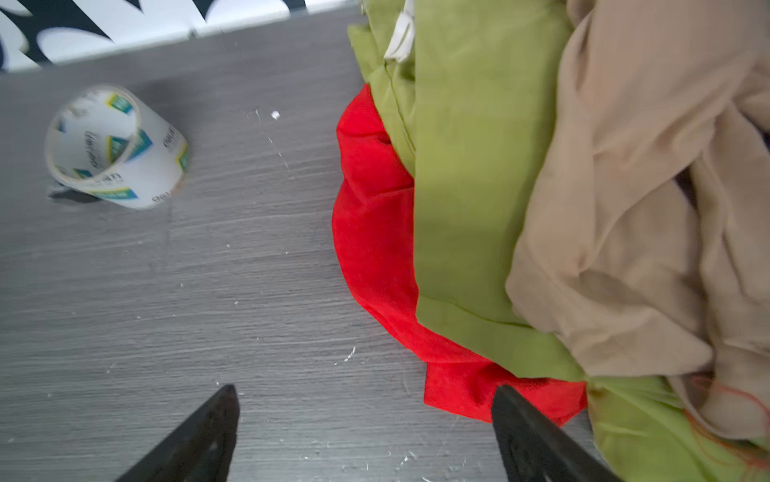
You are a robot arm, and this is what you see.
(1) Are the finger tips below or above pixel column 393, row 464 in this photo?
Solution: Above
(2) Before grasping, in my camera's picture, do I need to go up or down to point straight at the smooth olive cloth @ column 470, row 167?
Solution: Up
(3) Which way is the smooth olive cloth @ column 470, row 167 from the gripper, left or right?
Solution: Right
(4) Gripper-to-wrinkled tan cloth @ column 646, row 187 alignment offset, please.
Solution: 0.129 m right, 0.053 m up
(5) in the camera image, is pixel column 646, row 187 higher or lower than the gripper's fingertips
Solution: Higher
